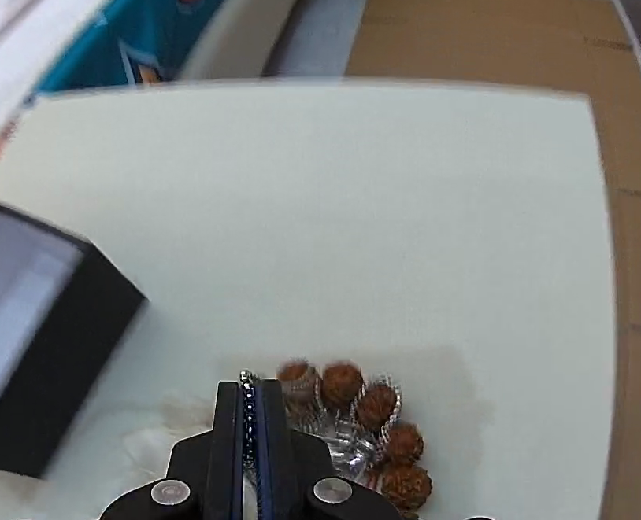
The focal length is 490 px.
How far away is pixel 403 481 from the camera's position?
0.546 ft

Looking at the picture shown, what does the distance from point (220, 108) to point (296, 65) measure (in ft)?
2.615

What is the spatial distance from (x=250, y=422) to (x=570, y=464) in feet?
0.468

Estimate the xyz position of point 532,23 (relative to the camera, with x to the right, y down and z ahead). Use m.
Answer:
(0.532, -0.564, 0.995)

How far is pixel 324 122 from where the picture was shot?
289 mm

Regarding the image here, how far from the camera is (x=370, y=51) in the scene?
102.3 centimetres

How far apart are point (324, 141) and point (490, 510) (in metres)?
0.214

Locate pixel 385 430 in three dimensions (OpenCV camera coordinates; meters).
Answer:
(0.027, 0.065, 0.179)

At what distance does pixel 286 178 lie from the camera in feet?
0.890

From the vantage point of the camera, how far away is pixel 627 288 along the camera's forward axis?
64.5 centimetres

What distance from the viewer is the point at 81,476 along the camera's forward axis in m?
0.199

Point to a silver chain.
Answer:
(251,425)

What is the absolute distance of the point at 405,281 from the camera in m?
0.226

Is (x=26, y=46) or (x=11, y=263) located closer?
(x=11, y=263)

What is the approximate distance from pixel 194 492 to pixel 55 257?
23.6 centimetres

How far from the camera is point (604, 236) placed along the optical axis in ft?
0.702

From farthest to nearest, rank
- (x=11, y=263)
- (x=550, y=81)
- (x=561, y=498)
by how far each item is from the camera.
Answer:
(x=550, y=81) > (x=11, y=263) > (x=561, y=498)

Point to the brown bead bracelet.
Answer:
[364,425]

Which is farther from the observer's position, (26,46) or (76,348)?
(26,46)
